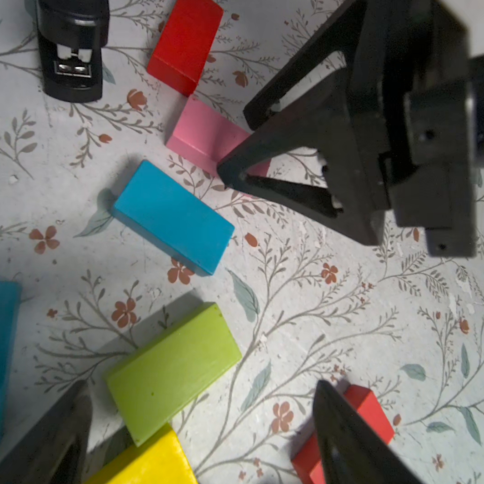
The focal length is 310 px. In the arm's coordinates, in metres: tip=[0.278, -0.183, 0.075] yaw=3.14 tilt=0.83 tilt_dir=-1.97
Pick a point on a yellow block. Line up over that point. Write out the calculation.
Yellow block: at (142, 468)
Going straight down, the gripper lands at: (159, 372)
Offset right in the picture ≈ -0.006 m
Offset up in the picture ≈ -0.034 m
Picture right, in the arm's axes = (cos(yaw), sin(yaw)) = (cos(3.14), sin(3.14)) = (-1.000, 0.002)
Picture up, in the arm's axes = (-sin(yaw), cos(yaw)) = (-0.002, -1.000)
Move = offset right × picture right + offset up × picture up = -0.006 × (-1.000, 0.002) + (-0.034) × (-0.002, -1.000) = (0.006, 0.034) m
Goal = tip + move = (0.278, -0.183) + (0.006, 0.034) = (0.284, -0.149) m
Length of the move = √(0.006² + 0.034²) = 0.035 m
Lined up before the move (within 0.02 m)? 0.035 ≥ 0.02, so no
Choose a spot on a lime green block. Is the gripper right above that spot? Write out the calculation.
Lime green block: at (174, 366)
Going straight down, the gripper lands at: (159, 372)
Offset right in the picture ≈ 0.007 m
Offset up in the picture ≈ 0.002 m
Picture right, in the arm's axes = (cos(yaw), sin(yaw)) = (cos(3.14), sin(3.14)) = (-1.000, 0.002)
Picture up, in the arm's axes = (-sin(yaw), cos(yaw)) = (-0.002, -1.000)
Move = offset right × picture right + offset up × picture up = 0.007 × (-1.000, 0.002) + 0.002 × (-0.002, -1.000) = (-0.007, -0.002) m
Goal = tip + move = (0.278, -0.183) + (-0.007, -0.002) = (0.271, -0.185) m
Length of the move = √((-0.007)² + (-0.002)²) = 0.007 m
Lined up (within 0.02 m)? 0.007 < 0.02, so yes
